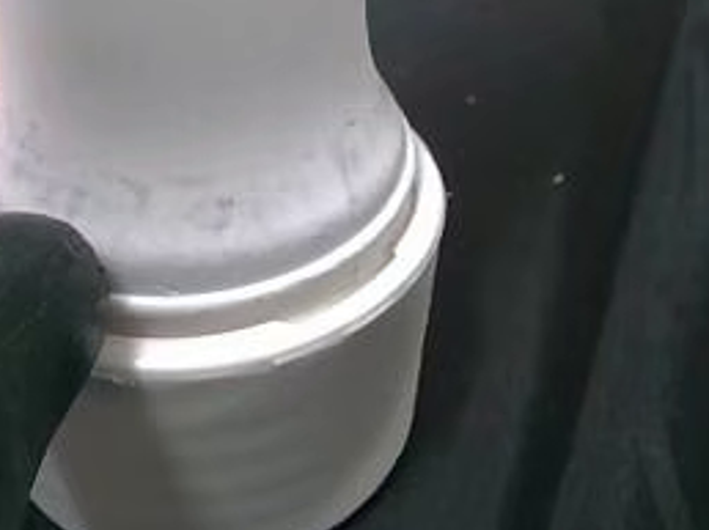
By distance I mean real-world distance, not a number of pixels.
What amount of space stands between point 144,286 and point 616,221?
94 mm

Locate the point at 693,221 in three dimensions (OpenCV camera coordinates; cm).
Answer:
(5.3, -0.7, 17.4)

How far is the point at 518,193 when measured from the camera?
0.18 m

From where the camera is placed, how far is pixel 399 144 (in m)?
0.11

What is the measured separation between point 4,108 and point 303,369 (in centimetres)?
3.8

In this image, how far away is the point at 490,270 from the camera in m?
0.16

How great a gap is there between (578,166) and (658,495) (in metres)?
0.07

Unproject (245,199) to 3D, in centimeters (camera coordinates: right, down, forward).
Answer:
(-1.0, -0.6, 10.1)

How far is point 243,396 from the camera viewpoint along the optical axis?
10.6 centimetres

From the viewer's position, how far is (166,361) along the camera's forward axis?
103mm

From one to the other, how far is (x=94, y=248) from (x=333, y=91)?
0.03m

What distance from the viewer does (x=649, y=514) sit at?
12.9 cm

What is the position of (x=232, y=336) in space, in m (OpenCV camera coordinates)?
(-0.011, 0.006, 0.104)

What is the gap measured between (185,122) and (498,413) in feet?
0.21

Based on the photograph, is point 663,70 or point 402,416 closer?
point 402,416

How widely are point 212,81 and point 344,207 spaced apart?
0.02 m

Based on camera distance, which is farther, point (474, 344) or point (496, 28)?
point (496, 28)

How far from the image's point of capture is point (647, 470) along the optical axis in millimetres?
133

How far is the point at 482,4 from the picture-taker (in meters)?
0.23

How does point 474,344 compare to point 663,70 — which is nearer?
point 474,344

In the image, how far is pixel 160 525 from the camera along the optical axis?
0.12m
